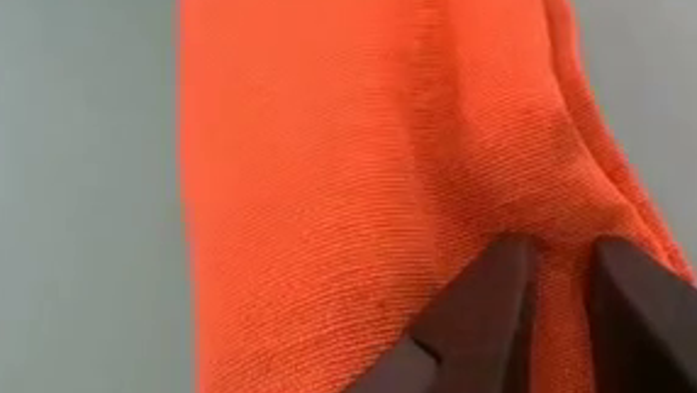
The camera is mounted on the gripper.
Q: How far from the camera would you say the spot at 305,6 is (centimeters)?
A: 13.1 centimeters.
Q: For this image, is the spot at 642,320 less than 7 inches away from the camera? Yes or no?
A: Yes.
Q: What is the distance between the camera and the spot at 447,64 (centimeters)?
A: 11.7 centimeters.
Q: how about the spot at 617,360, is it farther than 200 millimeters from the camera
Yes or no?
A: No.
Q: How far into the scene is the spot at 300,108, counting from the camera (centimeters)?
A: 12.5 centimeters.
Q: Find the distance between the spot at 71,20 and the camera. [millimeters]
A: 169 millimeters.
